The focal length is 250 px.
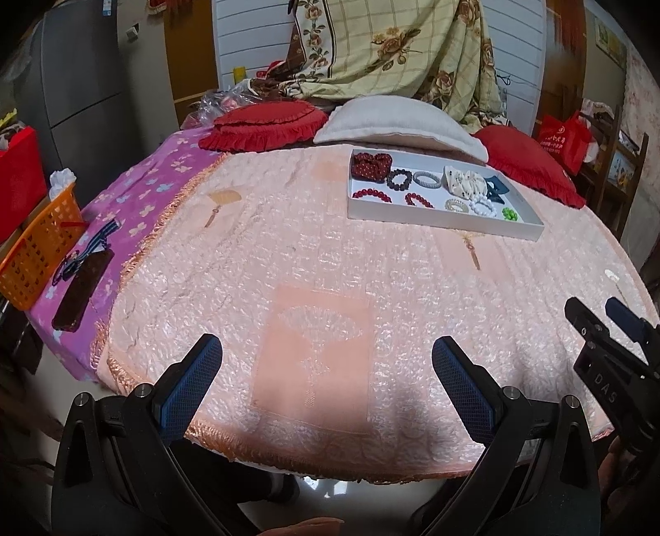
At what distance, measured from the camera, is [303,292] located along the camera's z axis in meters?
0.258

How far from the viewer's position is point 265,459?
151mm

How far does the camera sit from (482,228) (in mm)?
325

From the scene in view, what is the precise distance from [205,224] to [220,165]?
0.241 metres

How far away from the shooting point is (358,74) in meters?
0.836

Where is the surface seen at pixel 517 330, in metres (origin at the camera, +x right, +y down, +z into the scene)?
(0.207, 0.065, 0.214)

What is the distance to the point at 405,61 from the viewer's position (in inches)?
29.00

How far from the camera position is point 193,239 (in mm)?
324

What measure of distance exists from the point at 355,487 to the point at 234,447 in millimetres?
106

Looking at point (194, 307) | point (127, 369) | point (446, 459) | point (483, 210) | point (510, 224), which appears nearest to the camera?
point (446, 459)

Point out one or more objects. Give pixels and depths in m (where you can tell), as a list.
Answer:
- orange basket (39, 248)
- white pillow (396, 124): 0.504 m
- shallow white tray (439, 221): 0.332 m
- peach bedspread (314, 256): 0.296 m
- dark flat case (83, 289)

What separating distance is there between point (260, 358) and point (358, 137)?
1.704 feet

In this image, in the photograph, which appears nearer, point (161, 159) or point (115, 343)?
point (115, 343)

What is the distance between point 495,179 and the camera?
405 mm

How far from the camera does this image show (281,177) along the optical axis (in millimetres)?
443

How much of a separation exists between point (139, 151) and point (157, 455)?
1950 mm

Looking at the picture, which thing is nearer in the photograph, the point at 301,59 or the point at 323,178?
the point at 323,178

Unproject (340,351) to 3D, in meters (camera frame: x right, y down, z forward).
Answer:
(0.012, 0.070, 0.211)
